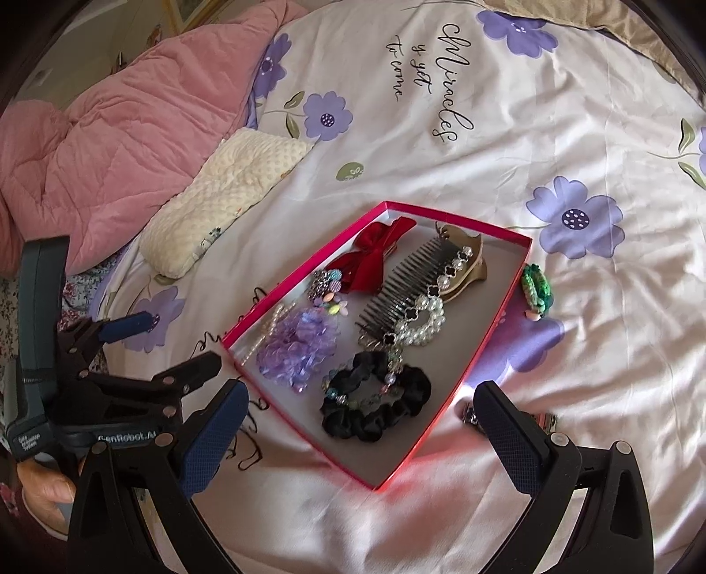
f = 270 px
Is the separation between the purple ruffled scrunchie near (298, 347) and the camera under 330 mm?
Yes
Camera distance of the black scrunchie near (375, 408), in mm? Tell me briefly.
Roughly 187 mm.
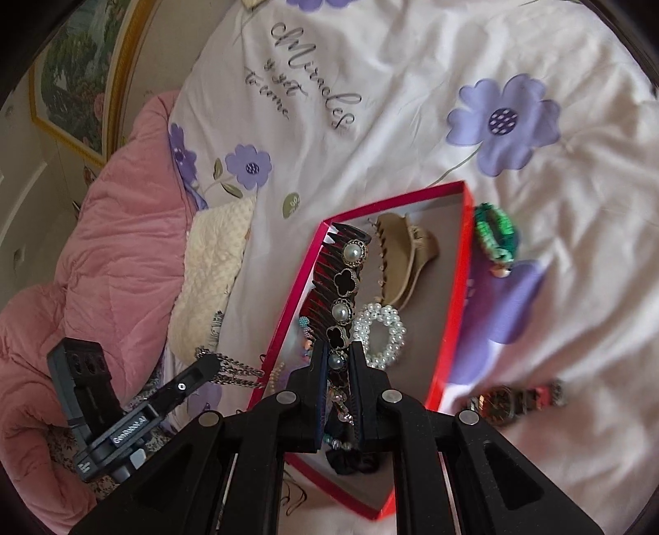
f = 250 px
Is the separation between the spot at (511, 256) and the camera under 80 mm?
No
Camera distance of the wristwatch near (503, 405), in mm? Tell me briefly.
Roughly 131 mm.
